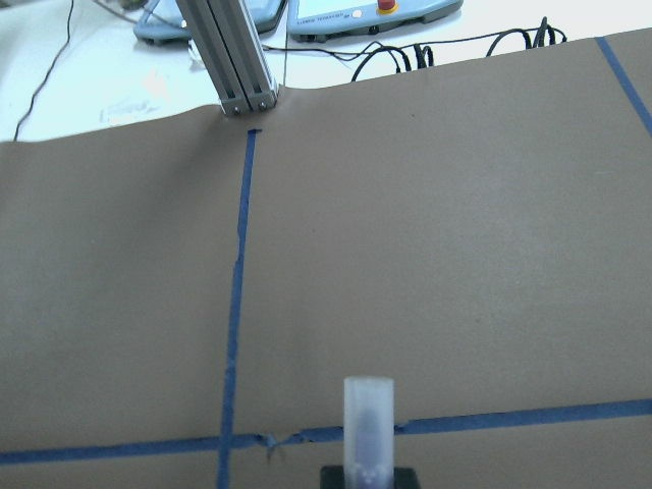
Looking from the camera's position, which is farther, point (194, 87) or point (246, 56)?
point (194, 87)

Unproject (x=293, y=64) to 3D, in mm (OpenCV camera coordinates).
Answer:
(-56, -299, 790)

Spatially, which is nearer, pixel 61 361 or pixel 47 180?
pixel 61 361

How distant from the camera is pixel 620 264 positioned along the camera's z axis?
14.63 inches

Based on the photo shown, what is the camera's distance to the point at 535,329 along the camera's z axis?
1.169ft

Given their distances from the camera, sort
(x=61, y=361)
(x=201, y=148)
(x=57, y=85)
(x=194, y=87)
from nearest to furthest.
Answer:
(x=61, y=361), (x=201, y=148), (x=194, y=87), (x=57, y=85)

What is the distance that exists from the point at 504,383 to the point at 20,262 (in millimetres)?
500

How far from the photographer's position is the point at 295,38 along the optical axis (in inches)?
32.39

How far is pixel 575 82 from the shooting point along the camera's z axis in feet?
1.62

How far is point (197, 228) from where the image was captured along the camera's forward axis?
1.599 ft

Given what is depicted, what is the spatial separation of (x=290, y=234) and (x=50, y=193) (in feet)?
1.06

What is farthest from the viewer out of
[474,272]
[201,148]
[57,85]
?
[57,85]

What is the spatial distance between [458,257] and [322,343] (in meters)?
0.14

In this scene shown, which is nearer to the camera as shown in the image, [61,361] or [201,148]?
[61,361]

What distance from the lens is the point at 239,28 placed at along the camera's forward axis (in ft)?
1.57

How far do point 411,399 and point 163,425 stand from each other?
0.642ft

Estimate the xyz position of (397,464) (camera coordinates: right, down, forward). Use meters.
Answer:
(0.048, 0.152, 0.324)

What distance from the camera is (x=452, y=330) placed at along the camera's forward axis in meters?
0.37

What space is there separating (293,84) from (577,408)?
2.036 ft

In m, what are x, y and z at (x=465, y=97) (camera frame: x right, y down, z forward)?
(0.151, -0.159, 0.515)

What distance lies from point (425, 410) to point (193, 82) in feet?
2.29

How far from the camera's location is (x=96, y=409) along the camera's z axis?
394 mm

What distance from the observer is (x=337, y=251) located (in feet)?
1.43
